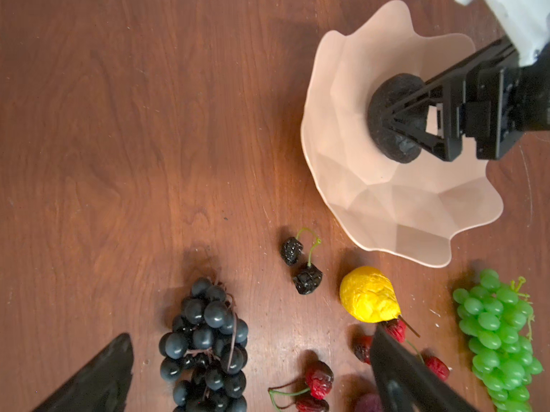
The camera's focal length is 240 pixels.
[request] Does the yellow lemon appear somewhere other than left of the photo's centre?
[reply] yes
[request] Assuming x increases rightward, does the fruit bowl @ (401,209) have a smaller x-coordinate than the image's centre pixel?
[reply] no
[request] Sweeping right in the camera image, does the gripper travel away from or toward the yellow lemon?
[reply] toward
[request] Is there more horizontal room between the fruit bowl @ (401,209) and the left edge of the photo than between it and the right edge?
[reply] yes
